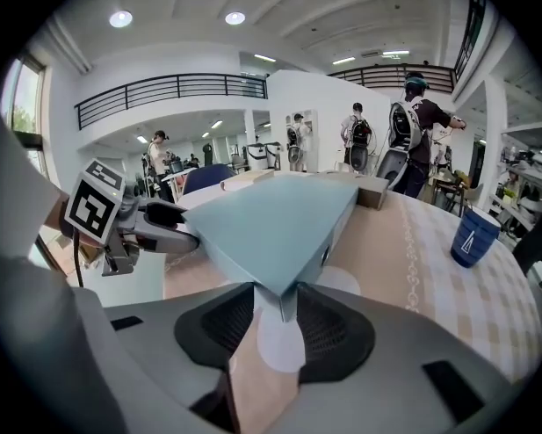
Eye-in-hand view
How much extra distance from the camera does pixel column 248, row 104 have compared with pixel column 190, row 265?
Roughly 135.4 inches
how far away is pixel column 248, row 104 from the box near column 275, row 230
Roughly 203.1 inches
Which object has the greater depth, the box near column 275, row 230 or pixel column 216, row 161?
Pixel column 216, row 161
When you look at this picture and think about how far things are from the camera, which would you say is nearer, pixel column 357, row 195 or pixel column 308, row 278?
Pixel column 308, row 278
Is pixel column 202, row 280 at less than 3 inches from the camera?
No
